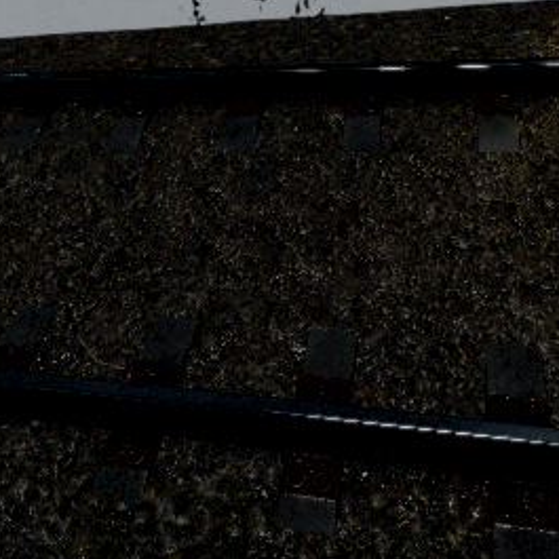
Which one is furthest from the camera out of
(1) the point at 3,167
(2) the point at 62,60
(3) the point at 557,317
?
(2) the point at 62,60

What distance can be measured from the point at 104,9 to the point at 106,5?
5 cm

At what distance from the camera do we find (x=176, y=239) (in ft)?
11.4

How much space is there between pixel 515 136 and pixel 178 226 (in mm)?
1830

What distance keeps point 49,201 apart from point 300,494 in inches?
86.7

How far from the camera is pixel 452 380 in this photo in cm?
277

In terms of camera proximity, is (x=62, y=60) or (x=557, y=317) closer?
(x=557, y=317)

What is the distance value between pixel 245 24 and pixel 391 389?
123 inches

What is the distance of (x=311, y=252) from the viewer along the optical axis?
328 cm

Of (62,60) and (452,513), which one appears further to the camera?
(62,60)

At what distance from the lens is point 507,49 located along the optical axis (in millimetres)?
3972

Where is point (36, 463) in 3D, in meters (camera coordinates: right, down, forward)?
(-0.97, 0.70, 2.83)

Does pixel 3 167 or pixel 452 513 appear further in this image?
pixel 3 167

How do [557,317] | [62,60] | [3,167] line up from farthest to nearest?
1. [62,60]
2. [3,167]
3. [557,317]

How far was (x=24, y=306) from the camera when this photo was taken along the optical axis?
132 inches

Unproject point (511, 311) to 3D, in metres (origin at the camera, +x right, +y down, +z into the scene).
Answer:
(0.97, 0.11, 2.92)

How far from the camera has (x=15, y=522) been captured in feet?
8.96

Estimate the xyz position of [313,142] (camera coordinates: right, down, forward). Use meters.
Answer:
(0.19, -0.79, 3.74)

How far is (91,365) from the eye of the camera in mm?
3076

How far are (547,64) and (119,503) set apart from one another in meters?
2.94

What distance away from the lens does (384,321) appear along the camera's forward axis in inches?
118

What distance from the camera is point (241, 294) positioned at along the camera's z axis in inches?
126

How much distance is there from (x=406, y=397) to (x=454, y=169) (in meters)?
1.29
